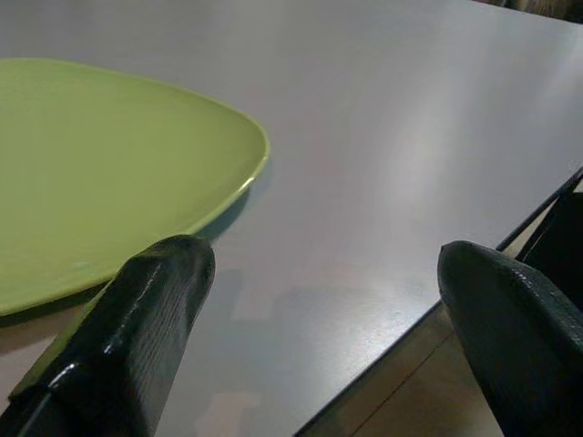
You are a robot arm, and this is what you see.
Prompt: depth check: the spot at [331, 141] beyond the spot at [121, 306]?
Response: yes

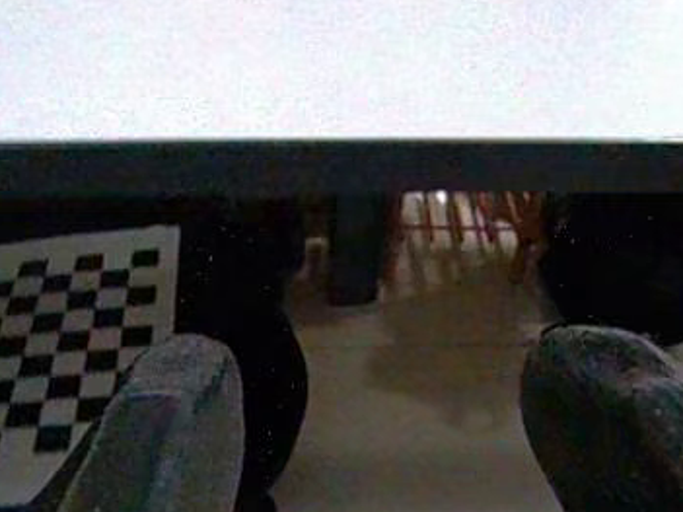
Prompt: depth check: the spot at [32, 102] beyond the spot at [592, 400]?
Response: yes

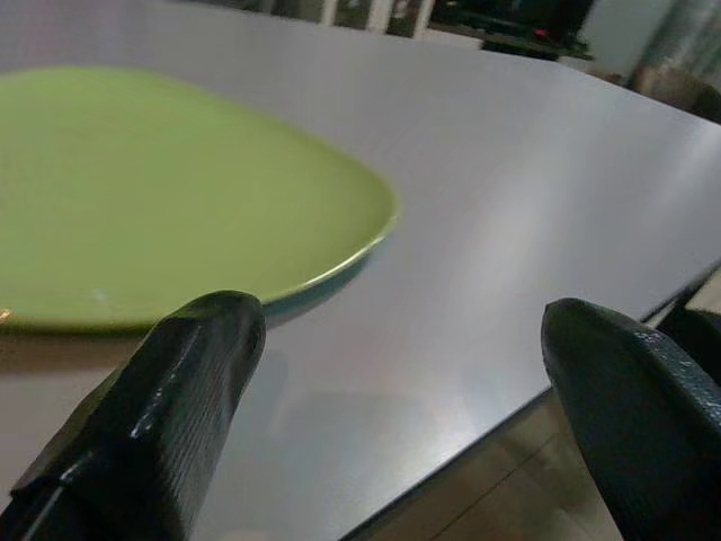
Prompt: depth check: the spot at [381, 523] beyond the spot at [325, 271]?
Response: no

